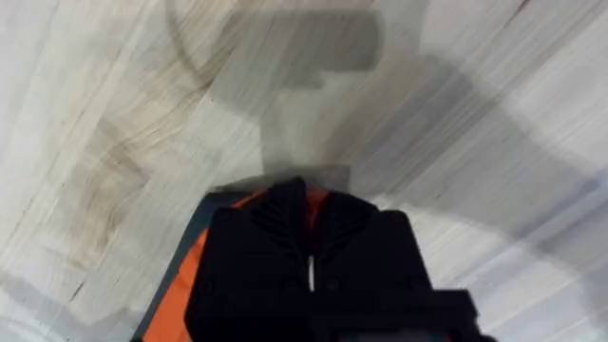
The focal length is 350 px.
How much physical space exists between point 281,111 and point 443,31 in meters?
0.10

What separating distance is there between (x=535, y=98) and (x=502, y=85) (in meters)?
0.02

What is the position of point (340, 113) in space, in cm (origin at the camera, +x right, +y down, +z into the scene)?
(2.0, -3.2, 21.0)

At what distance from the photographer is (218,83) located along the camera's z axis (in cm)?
20.8

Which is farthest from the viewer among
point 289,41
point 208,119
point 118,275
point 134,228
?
point 118,275

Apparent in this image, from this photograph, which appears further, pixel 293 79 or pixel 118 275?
pixel 118 275

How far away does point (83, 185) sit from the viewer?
0.25 metres

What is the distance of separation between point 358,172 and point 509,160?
93 millimetres

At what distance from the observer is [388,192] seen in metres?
0.23

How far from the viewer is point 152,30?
7.78 inches

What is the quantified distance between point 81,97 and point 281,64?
131 mm

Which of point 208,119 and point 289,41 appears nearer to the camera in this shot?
point 289,41

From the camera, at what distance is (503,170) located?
0.22 m

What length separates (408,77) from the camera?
0.646 ft

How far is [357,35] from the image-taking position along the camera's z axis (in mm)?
189

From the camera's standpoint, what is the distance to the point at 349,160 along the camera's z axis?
0.733 ft

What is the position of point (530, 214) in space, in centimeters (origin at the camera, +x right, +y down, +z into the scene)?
(14.8, 3.2, 23.0)
